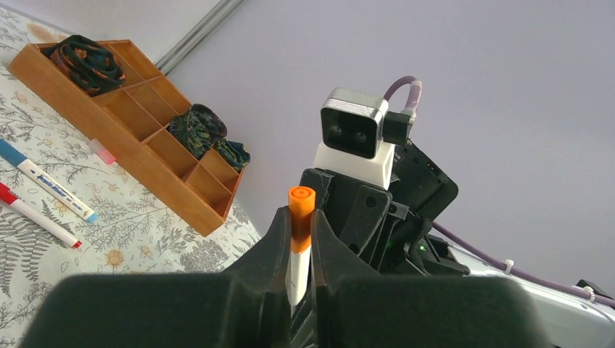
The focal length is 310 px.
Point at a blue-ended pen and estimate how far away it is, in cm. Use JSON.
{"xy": [11, 155], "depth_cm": 32.7}
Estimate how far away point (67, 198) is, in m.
0.347
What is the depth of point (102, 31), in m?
0.624
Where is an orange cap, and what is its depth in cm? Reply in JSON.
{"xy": [302, 195], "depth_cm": 13.8}
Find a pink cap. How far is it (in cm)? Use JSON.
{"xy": [96, 148], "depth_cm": 43.3}
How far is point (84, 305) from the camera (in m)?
0.032
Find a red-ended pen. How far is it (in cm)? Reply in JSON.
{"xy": [9, 199], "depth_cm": 29.8}
